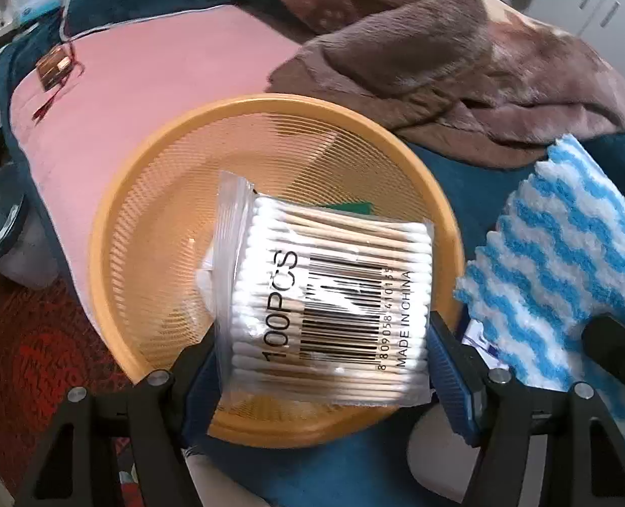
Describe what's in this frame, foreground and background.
A clear plastic pack of cotton swabs is between the gripper's two jaws, above a round orange-yellow mesh basket. Around it are a pink and dark teal cloth surface, a brown fuzzy blanket and a blue-and-white striped fluffy cloth. A patterned red rug shows at the lower left.
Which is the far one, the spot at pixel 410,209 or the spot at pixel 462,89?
the spot at pixel 462,89
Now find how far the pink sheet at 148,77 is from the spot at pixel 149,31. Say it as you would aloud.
seventeen centimetres
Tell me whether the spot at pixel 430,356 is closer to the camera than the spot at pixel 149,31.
yes
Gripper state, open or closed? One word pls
Open
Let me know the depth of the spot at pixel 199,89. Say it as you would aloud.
thirty-nine centimetres
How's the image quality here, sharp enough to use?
Yes, it's reasonably sharp and well lit, with some glare on the plastic packaging.
